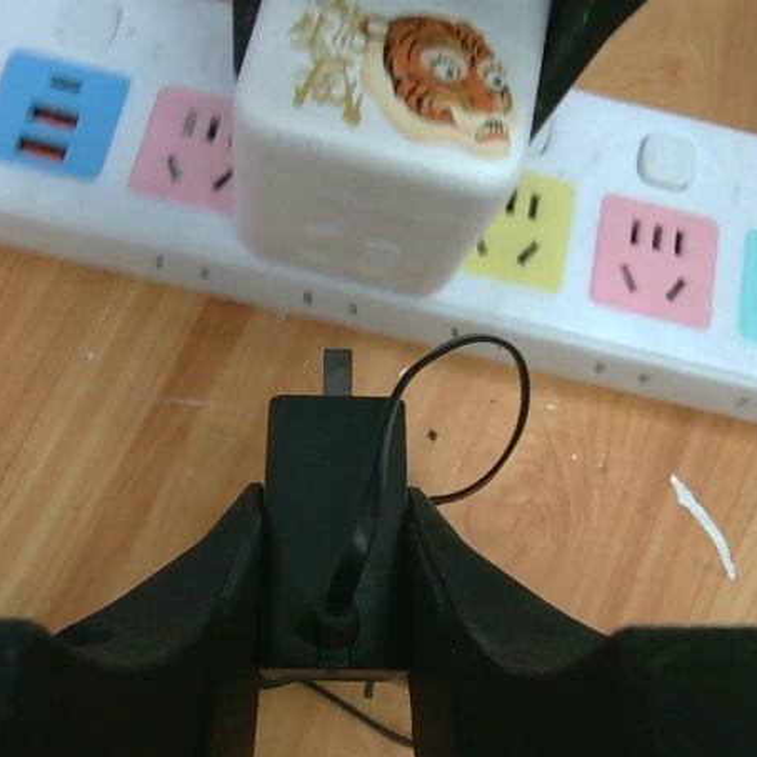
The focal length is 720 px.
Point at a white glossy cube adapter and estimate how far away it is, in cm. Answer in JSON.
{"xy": [386, 84], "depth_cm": 13.4}
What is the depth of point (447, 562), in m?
0.10
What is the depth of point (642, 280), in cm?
19.5
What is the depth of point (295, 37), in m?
0.14
